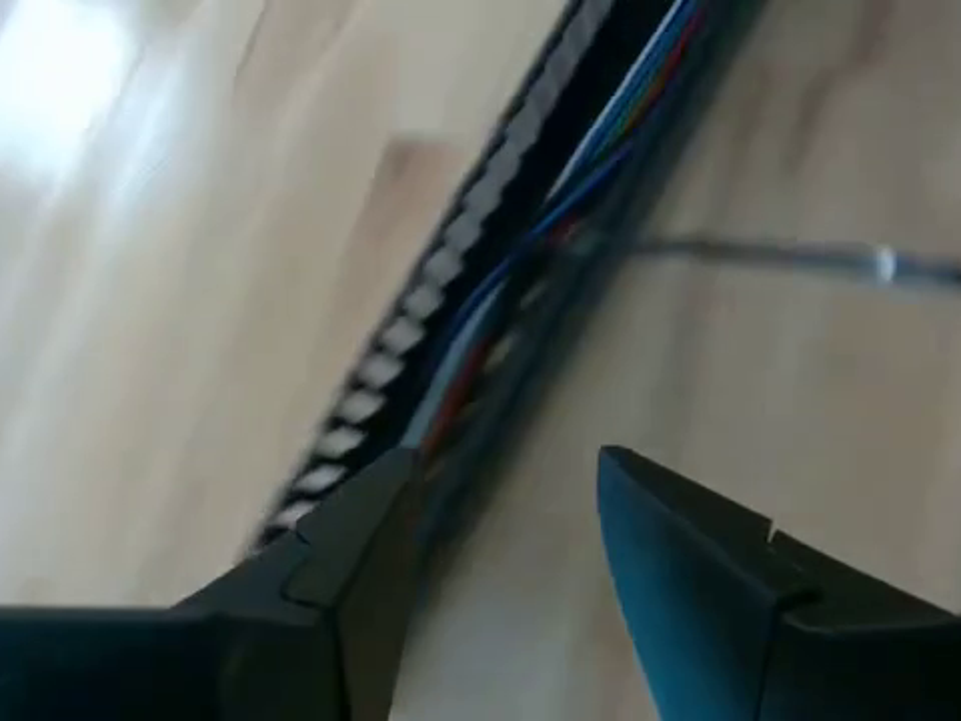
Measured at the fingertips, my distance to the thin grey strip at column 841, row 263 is seven inches.
